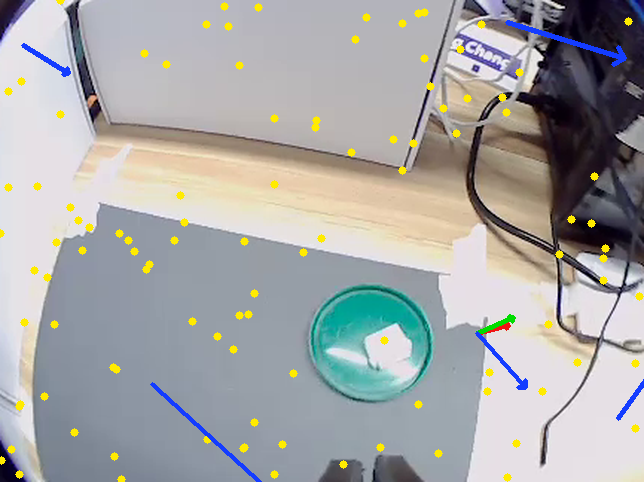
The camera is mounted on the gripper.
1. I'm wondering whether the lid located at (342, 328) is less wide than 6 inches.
yes
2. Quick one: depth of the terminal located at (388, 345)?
11.4 inches
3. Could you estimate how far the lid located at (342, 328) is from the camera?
11.5 inches
